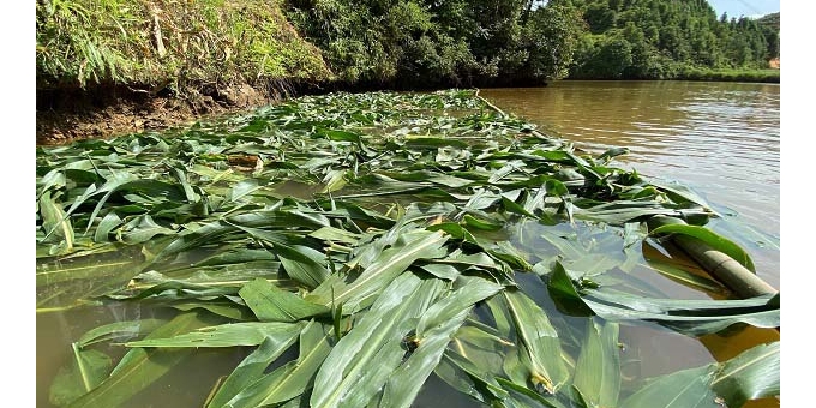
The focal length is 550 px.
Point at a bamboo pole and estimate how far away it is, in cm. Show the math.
Position in the image: (703, 253)
Edge pixels: (475, 95), (766, 294)
Apparent size = sqrt((766 - 475)^2 + (294 - 95)^2) = 353 px
Actual size ≈ 180.0 cm
Distance from the camera = focal length * actual size / apparent size = 550 * 180.0 / 353 = 280.5 cm
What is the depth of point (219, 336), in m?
2.22
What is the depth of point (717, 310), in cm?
239.1
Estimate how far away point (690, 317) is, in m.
2.37
